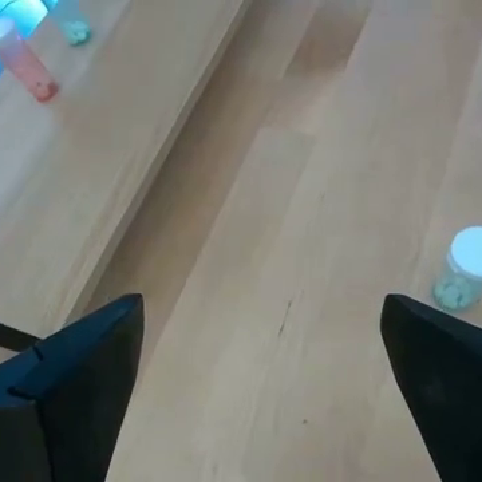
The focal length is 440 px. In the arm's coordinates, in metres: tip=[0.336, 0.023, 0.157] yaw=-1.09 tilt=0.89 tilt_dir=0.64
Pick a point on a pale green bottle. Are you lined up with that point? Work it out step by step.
Pale green bottle: at (473, 268)
Going straight down, the gripper lands at: (298, 420)
Gap right in the picture ~ 0.092 m
Gap up in the picture ~ 0.055 m
Picture right, in the arm's axes = (cos(yaw), sin(yaw)) = (cos(-1.09), sin(-1.09)) = (0.462, -0.887)
Picture up, in the arm's axes = (-sin(yaw), cos(yaw)) = (0.887, 0.462)
Move = gap right * picture right + gap up * picture up = 0.092 * (0.462, -0.887) + 0.055 * (0.887, 0.462) = (0.091, -0.056) m
Goal = tip + move = (0.336, 0.023) + (0.091, -0.056) = (0.427, -0.033) m
Length of the move = sqrt(0.091**2 + (-0.056)**2) = 0.107 m
Lined up (within 0.02 m)? 0.107 >= 0.02, so no
